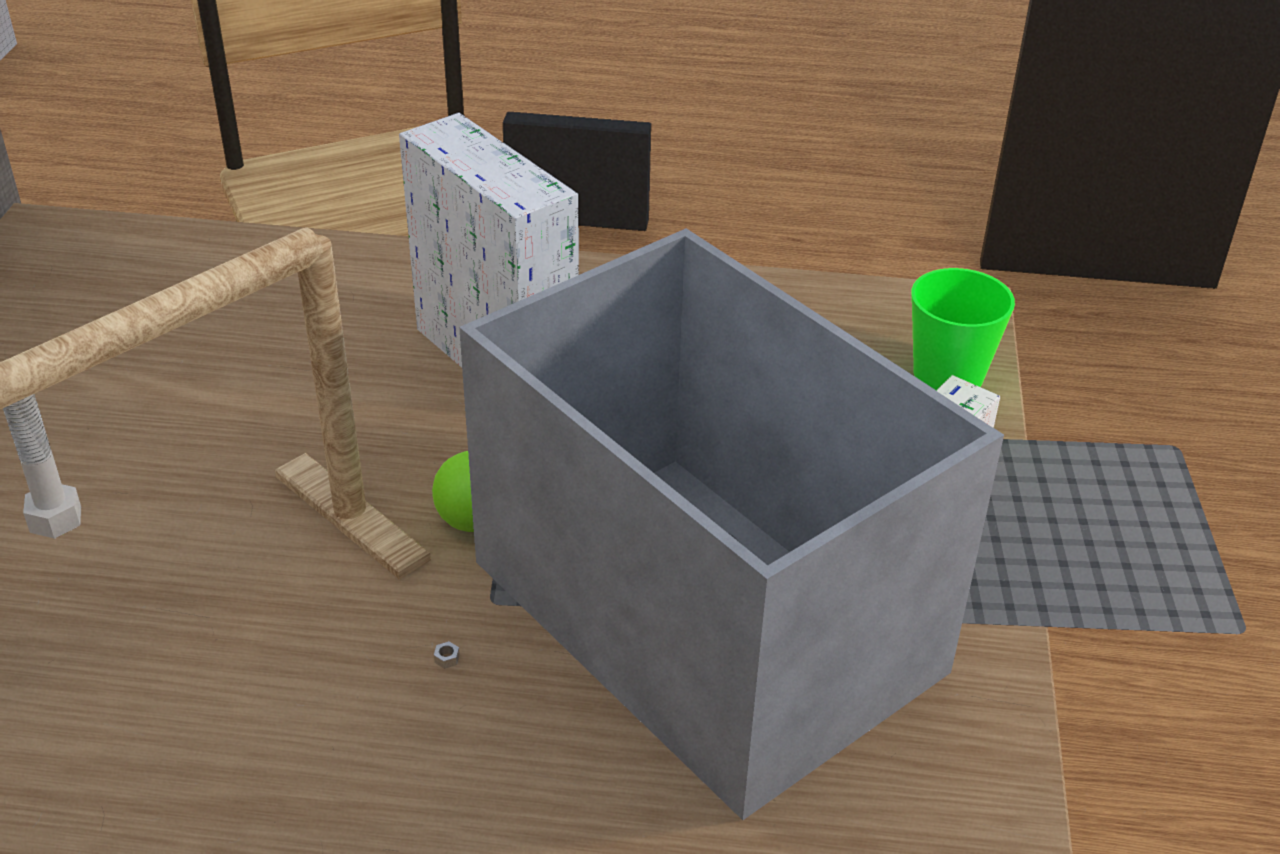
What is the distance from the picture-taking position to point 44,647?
1.08m

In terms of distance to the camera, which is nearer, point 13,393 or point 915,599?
point 13,393

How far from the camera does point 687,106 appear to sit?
363.3cm

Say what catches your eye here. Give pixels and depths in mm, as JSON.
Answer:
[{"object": "nut", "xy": [446, 650], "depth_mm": 1078}, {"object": "bolt", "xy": [47, 493], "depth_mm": 961}]

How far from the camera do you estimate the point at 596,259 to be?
4.837 feet

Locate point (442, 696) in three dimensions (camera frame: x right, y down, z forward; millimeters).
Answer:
(-137, 187, 1049)

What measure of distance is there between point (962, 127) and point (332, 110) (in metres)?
1.49

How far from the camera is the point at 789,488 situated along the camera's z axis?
1.13 meters

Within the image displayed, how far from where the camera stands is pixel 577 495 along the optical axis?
0.97 meters

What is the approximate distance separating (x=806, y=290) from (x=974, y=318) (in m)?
0.18

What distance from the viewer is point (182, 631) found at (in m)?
1.09

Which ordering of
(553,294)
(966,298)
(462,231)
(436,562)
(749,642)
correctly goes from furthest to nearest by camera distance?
(966,298)
(462,231)
(436,562)
(553,294)
(749,642)

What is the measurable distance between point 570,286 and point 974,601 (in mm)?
382

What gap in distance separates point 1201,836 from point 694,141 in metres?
2.00

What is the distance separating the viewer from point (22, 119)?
352.6 cm

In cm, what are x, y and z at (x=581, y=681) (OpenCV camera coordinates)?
(-4.1, 17.8, 106.2)

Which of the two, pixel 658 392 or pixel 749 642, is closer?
pixel 749 642

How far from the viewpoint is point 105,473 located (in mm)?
1221
